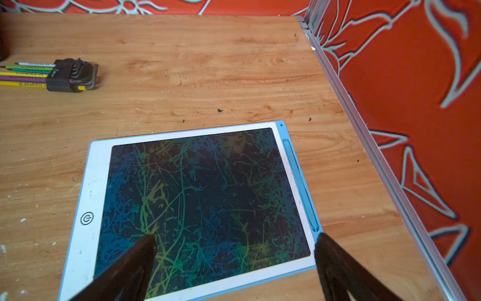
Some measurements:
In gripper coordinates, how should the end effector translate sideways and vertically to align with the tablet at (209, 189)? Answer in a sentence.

To center the tablet at (209, 189) on the tool axis, the gripper moves 3.6 centimetres to the left and 5.5 centimetres down.

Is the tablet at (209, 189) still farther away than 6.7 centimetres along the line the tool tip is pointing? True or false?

True.

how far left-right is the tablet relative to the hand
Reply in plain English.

3.6 centimetres to the left to line up with the tablet.

